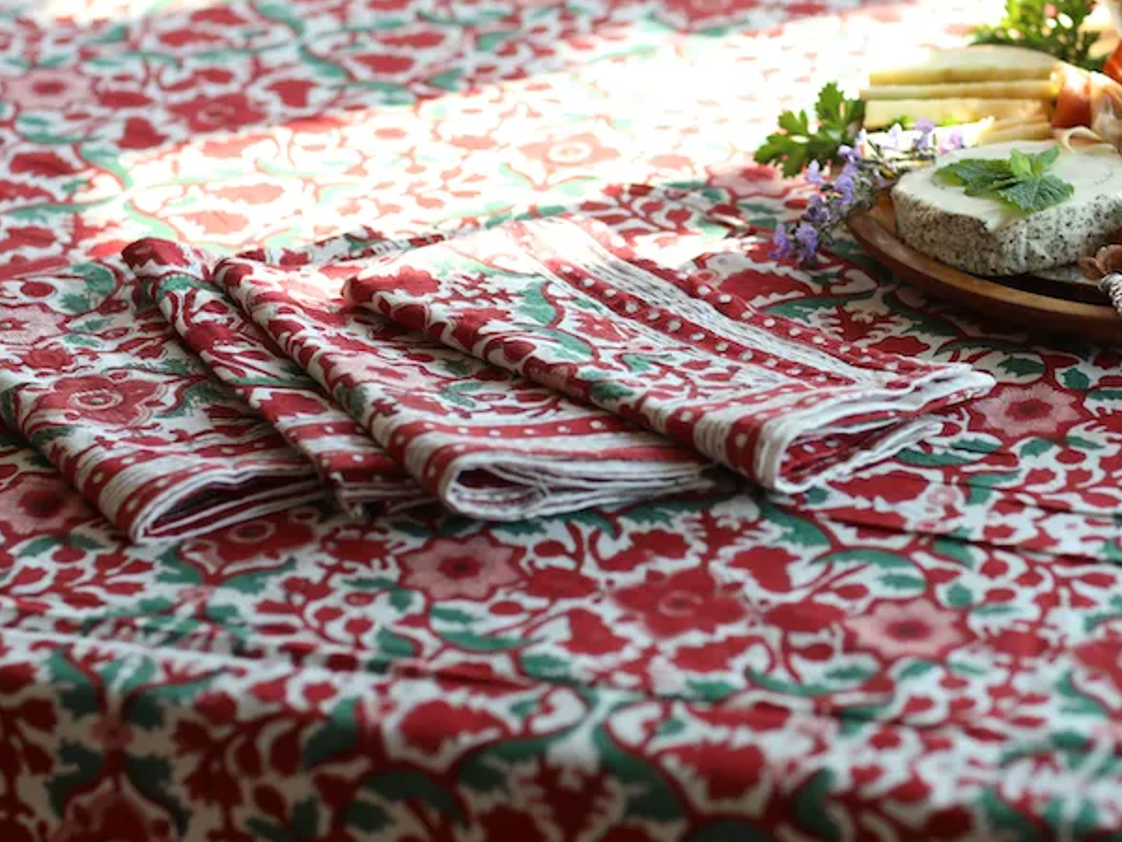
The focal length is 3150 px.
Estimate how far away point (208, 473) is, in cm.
120.9
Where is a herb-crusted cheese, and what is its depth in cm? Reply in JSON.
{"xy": [1012, 228], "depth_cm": 131.8}
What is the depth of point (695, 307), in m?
1.344
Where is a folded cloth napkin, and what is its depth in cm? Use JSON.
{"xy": [663, 346], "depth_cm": 130.2}
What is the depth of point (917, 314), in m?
1.356
